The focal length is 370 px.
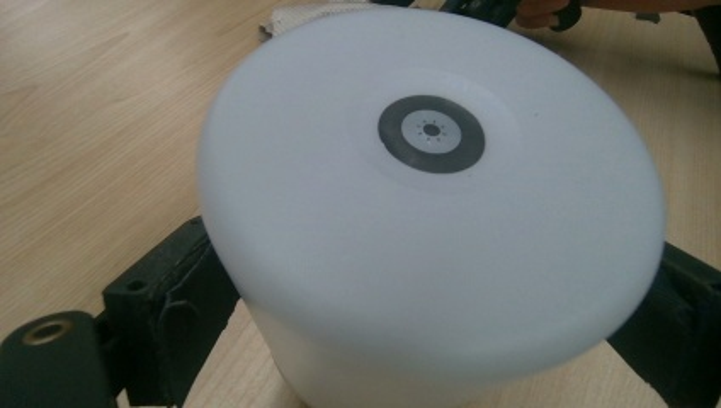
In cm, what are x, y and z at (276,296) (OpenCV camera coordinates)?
(-1.2, 1.3, 5.0)

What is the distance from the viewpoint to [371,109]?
2.61 inches

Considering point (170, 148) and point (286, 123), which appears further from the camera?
point (170, 148)

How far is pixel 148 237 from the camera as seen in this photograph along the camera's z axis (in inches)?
7.08

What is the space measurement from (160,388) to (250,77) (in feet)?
0.191

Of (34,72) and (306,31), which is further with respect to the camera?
(34,72)

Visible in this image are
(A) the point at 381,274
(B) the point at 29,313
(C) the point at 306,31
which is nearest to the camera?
(A) the point at 381,274

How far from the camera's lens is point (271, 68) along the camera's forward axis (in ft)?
0.232

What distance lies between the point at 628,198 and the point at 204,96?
24.0 cm

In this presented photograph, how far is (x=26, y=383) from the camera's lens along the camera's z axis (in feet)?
0.164

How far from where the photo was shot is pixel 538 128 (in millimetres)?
67

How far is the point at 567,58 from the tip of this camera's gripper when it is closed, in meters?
0.270

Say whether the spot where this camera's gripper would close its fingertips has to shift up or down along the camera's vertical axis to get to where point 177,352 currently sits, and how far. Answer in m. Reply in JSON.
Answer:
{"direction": "down", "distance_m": 0.019}

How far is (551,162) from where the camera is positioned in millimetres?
63

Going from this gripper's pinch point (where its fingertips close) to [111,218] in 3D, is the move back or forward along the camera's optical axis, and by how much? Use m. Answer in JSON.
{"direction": "forward", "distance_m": 0.070}

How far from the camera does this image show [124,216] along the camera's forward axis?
18.5 centimetres

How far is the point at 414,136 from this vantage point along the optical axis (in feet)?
0.208

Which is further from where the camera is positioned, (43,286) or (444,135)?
(43,286)

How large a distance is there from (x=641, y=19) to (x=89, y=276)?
460 mm

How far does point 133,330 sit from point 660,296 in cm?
9.1

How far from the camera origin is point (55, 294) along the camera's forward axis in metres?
0.161

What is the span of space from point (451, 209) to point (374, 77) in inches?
1.22

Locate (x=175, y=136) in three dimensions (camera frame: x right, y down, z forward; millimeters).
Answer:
(-109, -40, 217)

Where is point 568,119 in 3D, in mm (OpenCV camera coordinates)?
(39, -16, 69)

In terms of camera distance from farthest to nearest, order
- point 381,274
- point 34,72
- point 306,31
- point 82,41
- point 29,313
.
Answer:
point 82,41 > point 34,72 > point 29,313 > point 306,31 > point 381,274

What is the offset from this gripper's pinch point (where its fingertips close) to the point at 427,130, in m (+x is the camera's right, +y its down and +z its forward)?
(0.002, -0.020, -0.049)

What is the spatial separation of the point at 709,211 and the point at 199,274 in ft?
0.920
